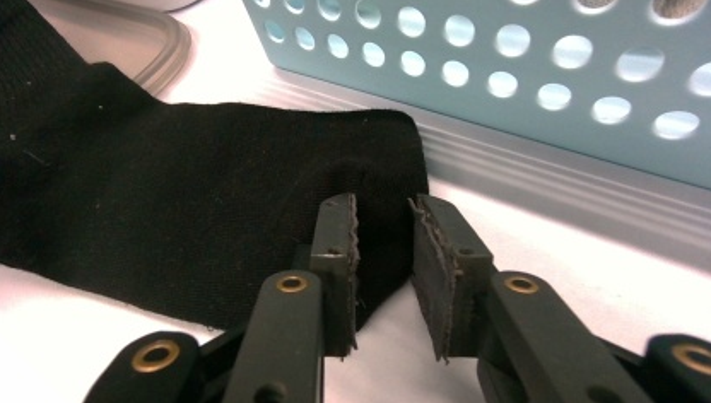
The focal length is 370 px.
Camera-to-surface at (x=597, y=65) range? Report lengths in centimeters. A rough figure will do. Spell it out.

Nine centimetres.

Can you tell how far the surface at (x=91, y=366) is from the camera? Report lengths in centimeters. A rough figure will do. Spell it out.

Eleven centimetres.

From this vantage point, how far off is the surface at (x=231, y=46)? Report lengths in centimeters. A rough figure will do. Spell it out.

Eighteen centimetres.

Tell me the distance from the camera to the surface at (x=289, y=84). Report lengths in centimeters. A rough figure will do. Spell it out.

Sixteen centimetres.

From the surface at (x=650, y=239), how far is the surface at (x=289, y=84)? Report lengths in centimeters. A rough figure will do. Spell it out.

Fourteen centimetres.

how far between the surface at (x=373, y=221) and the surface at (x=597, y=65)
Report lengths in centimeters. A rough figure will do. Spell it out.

Seven centimetres.

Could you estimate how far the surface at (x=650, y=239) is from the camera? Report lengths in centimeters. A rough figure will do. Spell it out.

Ten centimetres.

